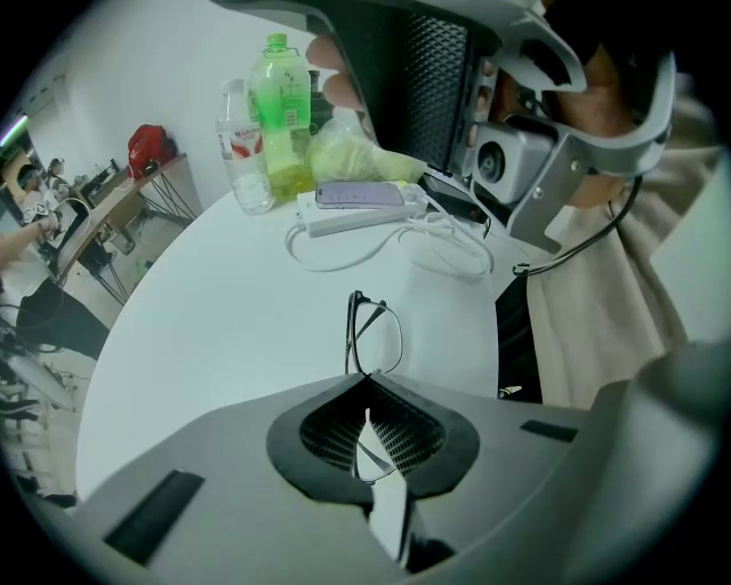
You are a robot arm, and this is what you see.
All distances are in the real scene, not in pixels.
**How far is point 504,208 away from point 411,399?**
10.0 cm

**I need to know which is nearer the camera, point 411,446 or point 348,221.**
point 411,446

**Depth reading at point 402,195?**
28.6 cm

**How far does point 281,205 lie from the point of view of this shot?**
30.0 cm

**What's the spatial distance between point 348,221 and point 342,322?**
16.4 cm

